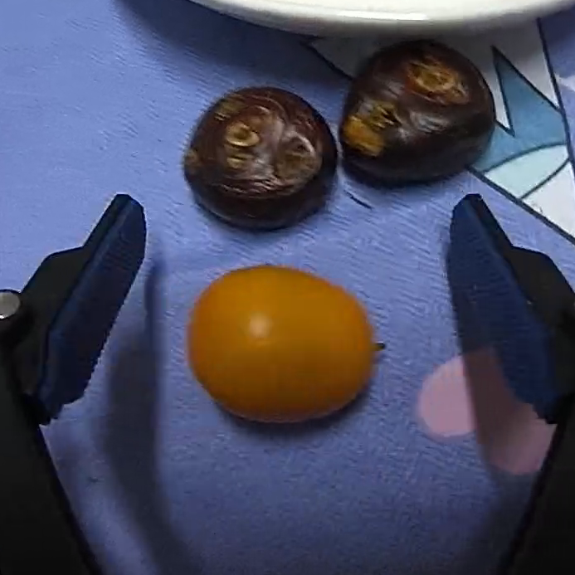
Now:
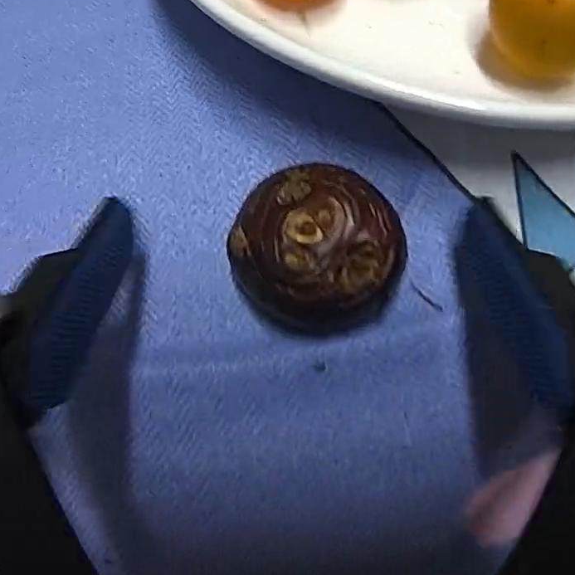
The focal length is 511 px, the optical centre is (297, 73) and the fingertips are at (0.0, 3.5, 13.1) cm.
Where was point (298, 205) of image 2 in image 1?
[234, 118]
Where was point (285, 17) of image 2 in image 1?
out of view
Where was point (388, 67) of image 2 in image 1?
out of view
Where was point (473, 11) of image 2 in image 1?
out of view
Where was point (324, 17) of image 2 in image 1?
out of view
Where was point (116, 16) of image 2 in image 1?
[82, 7]
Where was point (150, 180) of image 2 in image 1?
[117, 131]
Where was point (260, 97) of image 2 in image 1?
[203, 51]
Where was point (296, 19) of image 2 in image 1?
out of view
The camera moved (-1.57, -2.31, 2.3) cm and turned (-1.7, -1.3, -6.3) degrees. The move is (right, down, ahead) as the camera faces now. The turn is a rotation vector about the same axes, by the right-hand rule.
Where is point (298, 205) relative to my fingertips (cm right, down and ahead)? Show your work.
Same point in image 1: (234, 118)
Lens distortion: small
With the camera's turn undone = (234, 118) rotated by (1.7, 1.3, 6.3) degrees = (242, 96)
Shift in y = 96 - 205 = -109 px
Pixels from centre = 96 - 73 = 23 px
Depth = (focal length * move down - pixels from centre * move ahead) / shift = (511 * (-2.31) - 23 * 2.3) / (-109) = (-1180.41 - 52.9) / (-109) = -1233.31 / (-109) = 11.3 cm
Right of the camera = (x - centre x) * depth / focal length = (298 - 297) * 11.3 / 511 = 0.0 cm
Down from the camera = (y - centre y) * depth / focal length = (205 - 73) * 11.3 / 511 = 2.9 cm
From the fingertips = (right, down, depth) - fingertips = (0.0, 2.9, 11.3) - (0.0, 3.5, 13.1) = (0.0, -0.6, -1.8) cm
Between the fingers? yes
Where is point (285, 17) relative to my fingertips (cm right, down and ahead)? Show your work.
Same point in image 1: out of view, so can't triangulate
Depth ~ 15.6 cm
Right of the camera = (x - centre x) * depth / focal length = (285 - 297) * 15.6 / 511 = -0.4 cm
Down from the camera = (y - centre y) * depth / focal length = (17 - 73) * 15.6 / 511 = -1.7 cm
From the fingertips = (right, down, depth) - fingertips = (-0.4, -1.7, 15.6) - (0.0, 3.5, 13.1) = (-0.4, -5.2, 2.5) cm
Between the fingers? no
